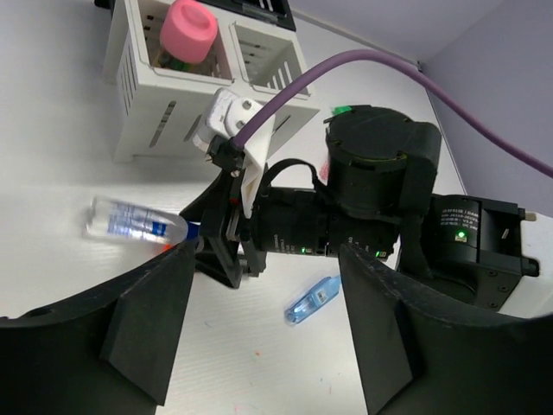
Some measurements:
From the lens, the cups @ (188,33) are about 27.3 centimetres away.
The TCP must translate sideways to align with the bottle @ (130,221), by 13.8 centimetres left.
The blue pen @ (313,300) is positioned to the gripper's right.
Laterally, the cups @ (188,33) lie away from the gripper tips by 6.7 centimetres left.
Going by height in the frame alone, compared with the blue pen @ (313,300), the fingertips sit higher.
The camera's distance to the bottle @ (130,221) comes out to 32.7 centimetres.
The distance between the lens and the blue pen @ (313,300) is 41.6 centimetres.
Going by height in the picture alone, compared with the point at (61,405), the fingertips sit higher.
